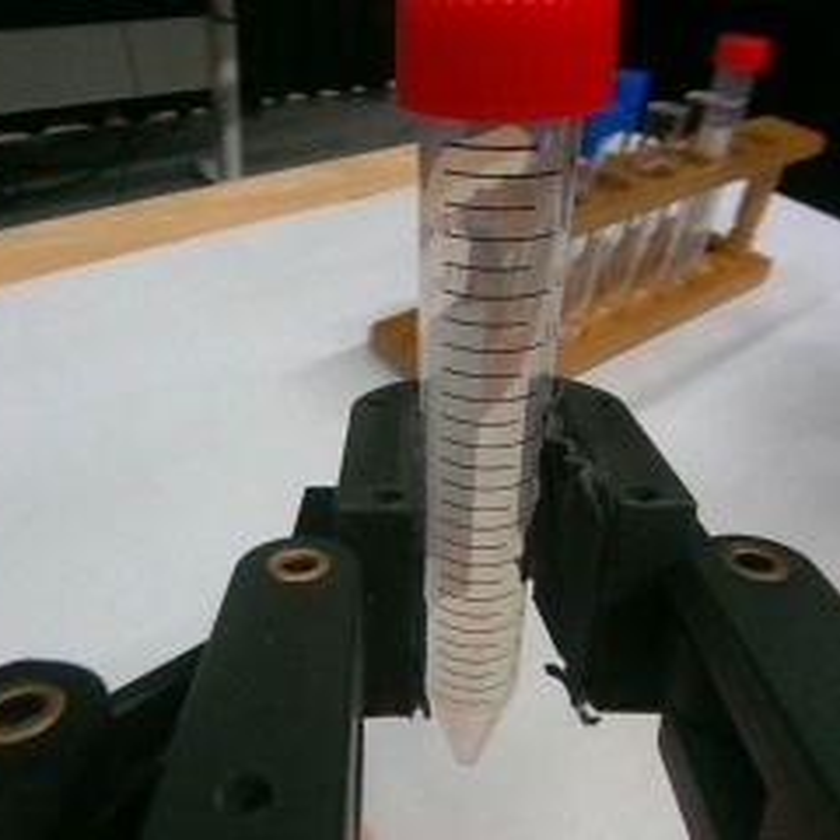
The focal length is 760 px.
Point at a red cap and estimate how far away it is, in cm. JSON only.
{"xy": [505, 61], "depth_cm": 6.5}
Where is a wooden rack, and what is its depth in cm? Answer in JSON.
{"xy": [649, 180], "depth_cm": 31.6}
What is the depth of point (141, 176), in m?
1.886
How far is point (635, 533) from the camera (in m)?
0.074
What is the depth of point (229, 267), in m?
0.394
